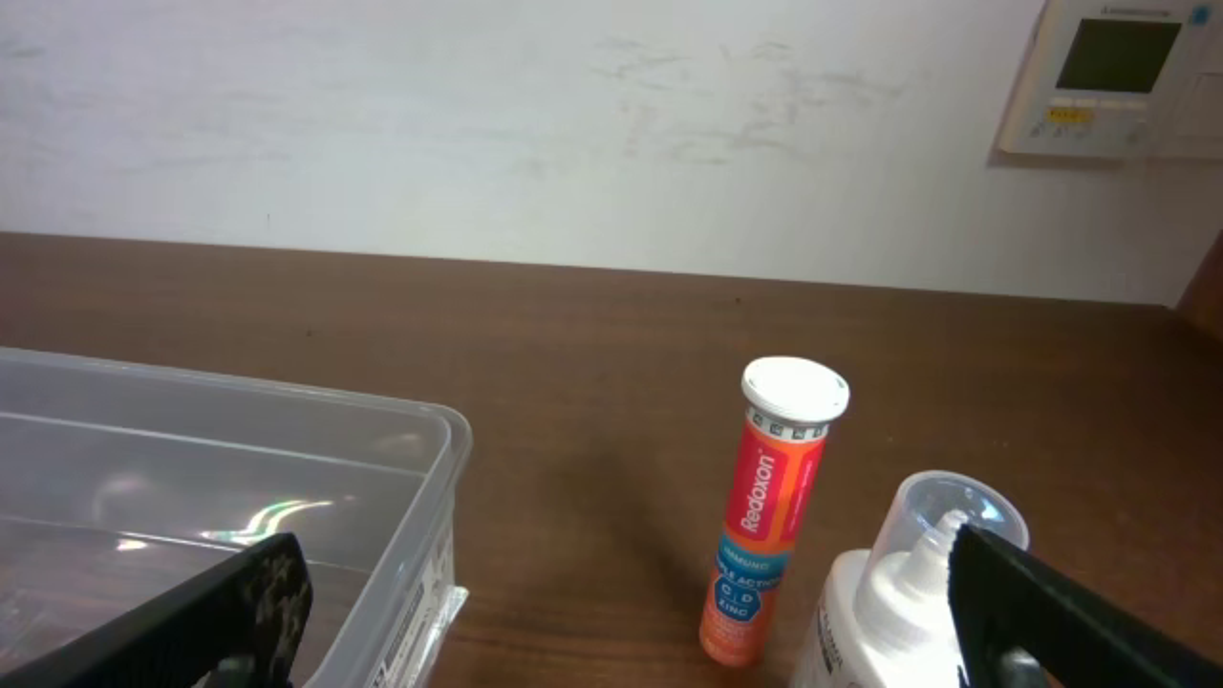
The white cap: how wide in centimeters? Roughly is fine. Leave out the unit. 3
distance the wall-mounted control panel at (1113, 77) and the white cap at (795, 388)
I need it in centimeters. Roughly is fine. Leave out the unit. 52
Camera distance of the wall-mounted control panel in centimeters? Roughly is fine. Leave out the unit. 50
